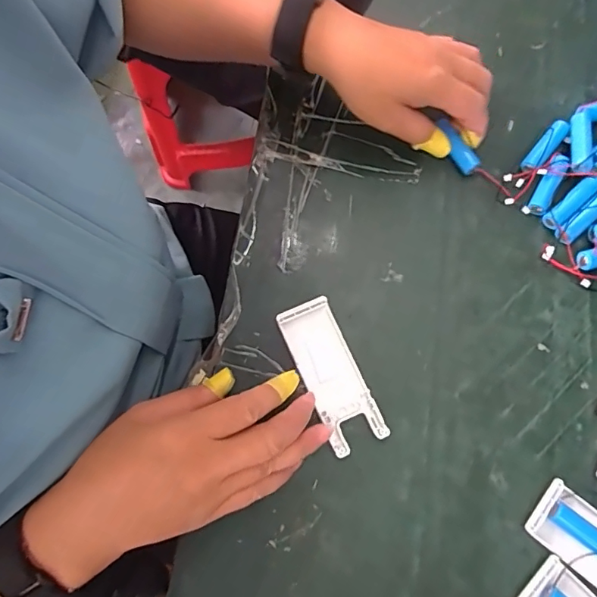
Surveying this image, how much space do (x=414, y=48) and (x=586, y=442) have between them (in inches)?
11.54

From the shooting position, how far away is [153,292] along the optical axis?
13.49 inches

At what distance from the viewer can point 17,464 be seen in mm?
272

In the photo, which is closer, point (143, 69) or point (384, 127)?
point (384, 127)

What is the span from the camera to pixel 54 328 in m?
0.28

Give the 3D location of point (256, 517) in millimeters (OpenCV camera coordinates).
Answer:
(-28, 146, 319)

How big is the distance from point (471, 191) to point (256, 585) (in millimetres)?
324

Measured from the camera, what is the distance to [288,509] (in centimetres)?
32.1

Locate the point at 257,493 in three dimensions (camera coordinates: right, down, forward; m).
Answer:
(-0.026, 0.121, 0.298)

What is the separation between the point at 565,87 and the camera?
404 millimetres

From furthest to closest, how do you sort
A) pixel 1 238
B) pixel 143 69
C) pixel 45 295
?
pixel 143 69
pixel 45 295
pixel 1 238

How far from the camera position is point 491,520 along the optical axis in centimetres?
31.5

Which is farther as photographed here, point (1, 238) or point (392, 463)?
point (392, 463)

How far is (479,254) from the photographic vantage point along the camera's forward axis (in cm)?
36.6

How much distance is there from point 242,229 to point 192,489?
0.638ft

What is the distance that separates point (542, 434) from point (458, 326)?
3.58 inches

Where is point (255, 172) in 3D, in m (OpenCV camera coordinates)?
(-0.035, -0.102, 0.389)

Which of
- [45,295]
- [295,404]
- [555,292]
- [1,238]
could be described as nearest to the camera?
[1,238]

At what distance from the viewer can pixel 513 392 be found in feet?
1.12

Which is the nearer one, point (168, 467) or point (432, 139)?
point (168, 467)

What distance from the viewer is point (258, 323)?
35.4 cm

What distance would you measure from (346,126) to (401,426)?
0.798 feet

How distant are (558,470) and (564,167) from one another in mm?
221
